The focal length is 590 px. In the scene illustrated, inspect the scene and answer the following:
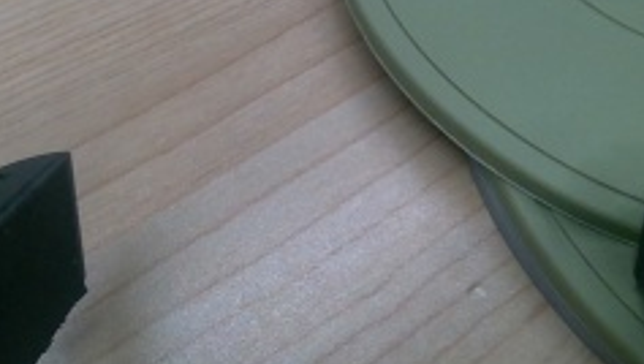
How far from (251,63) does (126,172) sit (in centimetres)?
3.5

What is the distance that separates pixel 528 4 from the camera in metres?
0.106

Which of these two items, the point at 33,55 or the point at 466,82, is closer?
the point at 466,82

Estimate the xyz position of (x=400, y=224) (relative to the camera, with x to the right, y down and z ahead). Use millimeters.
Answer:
(15, 8, 114)

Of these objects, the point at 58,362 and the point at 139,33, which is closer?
the point at 58,362

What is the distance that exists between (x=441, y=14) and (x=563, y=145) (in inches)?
1.21

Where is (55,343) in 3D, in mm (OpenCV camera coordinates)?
(-46, 28, 102)

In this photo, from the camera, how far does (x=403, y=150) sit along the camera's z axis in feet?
0.396

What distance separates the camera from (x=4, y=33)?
0.128 metres

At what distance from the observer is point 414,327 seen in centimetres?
10.7

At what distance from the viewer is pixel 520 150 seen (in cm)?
9.9

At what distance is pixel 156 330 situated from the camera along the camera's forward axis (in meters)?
0.105

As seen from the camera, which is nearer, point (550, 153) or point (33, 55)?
point (550, 153)

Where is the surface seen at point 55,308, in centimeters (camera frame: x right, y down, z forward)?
(-3.6, 1.7, 8.0)

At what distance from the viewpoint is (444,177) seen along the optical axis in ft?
0.390

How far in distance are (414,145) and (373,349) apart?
0.135 ft

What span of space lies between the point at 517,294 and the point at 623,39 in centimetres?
4.9

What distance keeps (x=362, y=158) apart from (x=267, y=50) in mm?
33

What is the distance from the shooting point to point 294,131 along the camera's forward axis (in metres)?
0.121

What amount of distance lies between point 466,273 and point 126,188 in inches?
2.62

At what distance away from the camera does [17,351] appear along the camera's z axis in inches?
2.82
